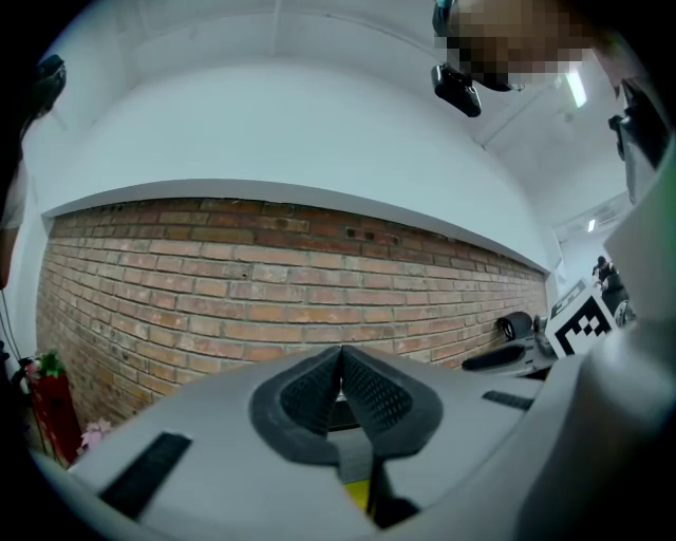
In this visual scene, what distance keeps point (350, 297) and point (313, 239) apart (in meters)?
0.23

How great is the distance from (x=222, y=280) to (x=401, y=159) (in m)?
0.78

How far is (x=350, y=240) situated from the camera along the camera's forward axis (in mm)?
552

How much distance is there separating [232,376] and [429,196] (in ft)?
2.30

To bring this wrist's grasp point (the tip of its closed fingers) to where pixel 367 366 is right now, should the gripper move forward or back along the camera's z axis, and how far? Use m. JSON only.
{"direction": "back", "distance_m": 0.029}

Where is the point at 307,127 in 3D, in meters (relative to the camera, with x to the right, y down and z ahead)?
(-0.109, -0.511, 0.456)

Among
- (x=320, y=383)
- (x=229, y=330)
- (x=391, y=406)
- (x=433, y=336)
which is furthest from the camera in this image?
(x=433, y=336)

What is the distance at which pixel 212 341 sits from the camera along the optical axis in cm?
36.5

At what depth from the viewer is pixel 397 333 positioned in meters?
0.52

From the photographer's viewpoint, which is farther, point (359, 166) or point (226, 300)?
point (359, 166)

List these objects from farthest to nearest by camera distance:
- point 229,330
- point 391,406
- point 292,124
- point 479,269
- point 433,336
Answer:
point 479,269, point 433,336, point 292,124, point 229,330, point 391,406

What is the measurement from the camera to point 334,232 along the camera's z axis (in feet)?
1.78

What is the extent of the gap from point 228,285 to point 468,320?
1.00 m

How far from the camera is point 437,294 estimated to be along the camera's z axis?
1.980 ft

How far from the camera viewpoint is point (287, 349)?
0.42 meters

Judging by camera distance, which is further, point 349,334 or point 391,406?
point 349,334

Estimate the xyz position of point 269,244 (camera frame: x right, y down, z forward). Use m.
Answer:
(-0.215, -0.078, 0.476)

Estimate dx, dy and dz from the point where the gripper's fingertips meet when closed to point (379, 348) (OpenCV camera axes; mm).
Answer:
(129, 208, 376)

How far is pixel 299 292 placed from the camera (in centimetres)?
46.7

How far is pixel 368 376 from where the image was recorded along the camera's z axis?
7.9 cm

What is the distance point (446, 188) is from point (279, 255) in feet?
2.44

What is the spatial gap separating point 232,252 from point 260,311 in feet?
0.67

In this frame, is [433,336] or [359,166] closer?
[359,166]

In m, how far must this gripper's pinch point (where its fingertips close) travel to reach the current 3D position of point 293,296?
0.38

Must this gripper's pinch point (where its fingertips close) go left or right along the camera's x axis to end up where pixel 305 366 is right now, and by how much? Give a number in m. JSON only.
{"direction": "left", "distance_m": 0.026}

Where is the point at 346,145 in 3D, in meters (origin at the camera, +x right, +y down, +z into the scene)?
(0.031, -0.436, 0.478)

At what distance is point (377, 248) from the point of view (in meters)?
0.57
